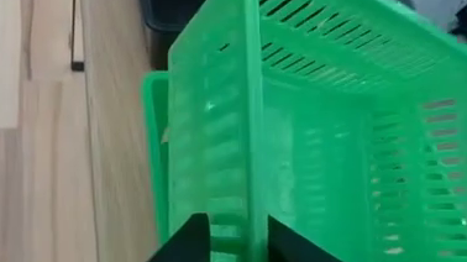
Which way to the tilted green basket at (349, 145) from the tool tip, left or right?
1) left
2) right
2) right
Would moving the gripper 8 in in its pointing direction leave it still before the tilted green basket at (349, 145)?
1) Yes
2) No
2) No
